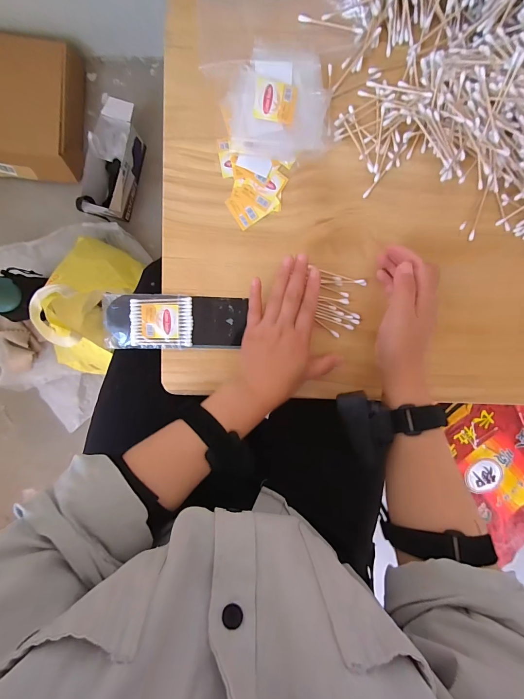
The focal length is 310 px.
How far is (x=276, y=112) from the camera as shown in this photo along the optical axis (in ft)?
1.083

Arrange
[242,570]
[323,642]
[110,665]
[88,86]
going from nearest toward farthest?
[110,665]
[323,642]
[242,570]
[88,86]

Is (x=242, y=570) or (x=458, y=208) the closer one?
(x=242, y=570)

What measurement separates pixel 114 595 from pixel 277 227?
0.348 meters

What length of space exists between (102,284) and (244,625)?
62.4cm

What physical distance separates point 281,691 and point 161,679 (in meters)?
0.059

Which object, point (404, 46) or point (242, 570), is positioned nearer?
point (242, 570)

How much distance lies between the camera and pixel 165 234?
0.356 metres

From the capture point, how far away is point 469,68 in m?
0.325

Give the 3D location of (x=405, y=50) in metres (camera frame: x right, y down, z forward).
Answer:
(0.161, -0.335, 0.343)

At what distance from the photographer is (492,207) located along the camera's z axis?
0.357 metres

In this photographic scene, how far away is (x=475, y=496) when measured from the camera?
3.066 feet

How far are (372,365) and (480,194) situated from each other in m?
0.235

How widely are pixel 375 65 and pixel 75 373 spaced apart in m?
0.942

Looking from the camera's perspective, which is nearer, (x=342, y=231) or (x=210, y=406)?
(x=210, y=406)

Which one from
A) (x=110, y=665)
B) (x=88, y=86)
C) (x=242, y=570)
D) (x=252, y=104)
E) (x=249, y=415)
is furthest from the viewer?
(x=88, y=86)

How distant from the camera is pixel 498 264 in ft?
1.198

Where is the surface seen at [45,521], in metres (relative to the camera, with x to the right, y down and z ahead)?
(-0.154, 0.123, 0.218)

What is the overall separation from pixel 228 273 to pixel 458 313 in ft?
0.935

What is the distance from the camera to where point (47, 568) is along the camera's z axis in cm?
19.9

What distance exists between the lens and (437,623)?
221 mm

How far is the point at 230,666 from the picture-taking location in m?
0.164

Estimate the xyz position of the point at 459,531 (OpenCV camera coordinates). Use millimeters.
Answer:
(162, 148, 250)
